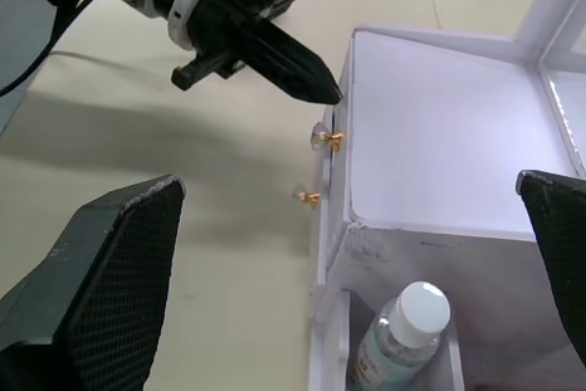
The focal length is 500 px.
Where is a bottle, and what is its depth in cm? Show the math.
Pixel: (403, 337)
Opposite edges: (372, 324), (424, 364)
Size in pixels = sqrt((424 - 372)**2 + (364 - 324)**2) = 66 px
Real size ~ 2.7 cm
Depth = focal length * real size / size in pixels = 500 * 2.7 / 66 = 20.5 cm
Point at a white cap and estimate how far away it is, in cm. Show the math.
Pixel: (419, 314)
Opposite edges: (398, 339), (439, 290)
Size in pixels = sqrt((439 - 398)**2 + (339 - 290)**2) = 64 px
Real size ~ 2.7 cm
Depth = focal length * real size / size in pixels = 500 * 2.7 / 64 = 21.1 cm
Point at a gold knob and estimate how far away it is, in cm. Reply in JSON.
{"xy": [322, 138], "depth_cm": 31.9}
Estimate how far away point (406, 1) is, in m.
0.59
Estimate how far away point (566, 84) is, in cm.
29.8
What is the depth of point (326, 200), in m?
0.31
